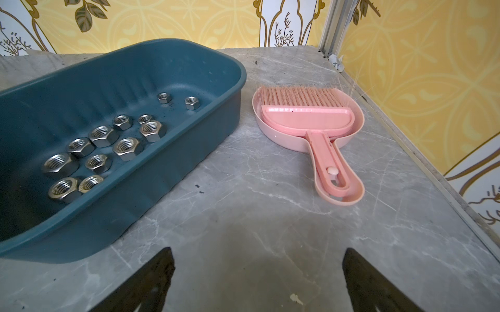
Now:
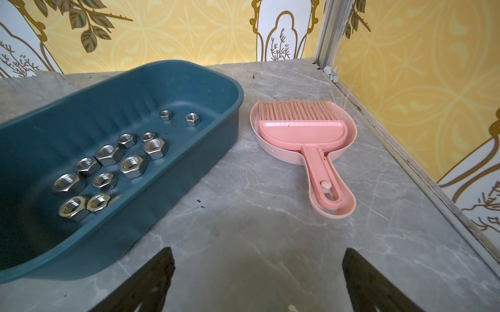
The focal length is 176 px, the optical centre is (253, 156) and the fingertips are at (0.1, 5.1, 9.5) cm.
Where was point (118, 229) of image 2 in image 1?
[109, 211]
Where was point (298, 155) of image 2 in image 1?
[303, 140]
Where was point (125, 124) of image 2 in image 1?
[120, 105]
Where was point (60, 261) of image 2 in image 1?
[46, 241]
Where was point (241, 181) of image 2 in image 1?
[242, 167]
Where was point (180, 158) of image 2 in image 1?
[177, 138]
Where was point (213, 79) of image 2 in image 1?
[214, 60]
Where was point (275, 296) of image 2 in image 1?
[276, 285]
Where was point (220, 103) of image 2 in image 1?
[221, 85]
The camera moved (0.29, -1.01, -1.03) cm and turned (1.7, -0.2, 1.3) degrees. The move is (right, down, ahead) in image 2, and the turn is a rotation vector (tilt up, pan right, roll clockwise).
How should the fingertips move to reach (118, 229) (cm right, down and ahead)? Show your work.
Match in image 1: (109, 211)
Lens distortion: small
Without the rotation = (109, 211) rotated by (-1.7, 0.2, -1.3) degrees = (110, 220)
Shift in y = 220 - 229 = -9 px, too small to triangulate
Depth: about 13.6 cm
Right of the camera: about -10.5 cm
Down from the camera: about 5.3 cm
Offset = (right, down, depth) - fingertips = (-10.5, 5.3, 13.6) - (0.1, 5.1, 9.5) = (-10.6, 0.2, 4.1) cm
Between the fingers? no
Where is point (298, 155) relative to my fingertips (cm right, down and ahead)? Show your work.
Match in image 1: (303, 140)
Lens distortion: small, but non-square pixels can throw off triangulation
Depth: about 20.7 cm
Right of the camera = (x - centre x) * depth / focal length = (298 - 253) * 20.7 / 176 = 5.3 cm
Down from the camera = (y - centre y) * depth / focal length = (155 - 156) * 20.7 / 176 = -0.1 cm
Offset = (right, down, depth) - fingertips = (5.3, -0.1, 20.7) - (0.1, 5.1, 9.5) = (5.2, -5.2, 11.2) cm
Between the fingers? no
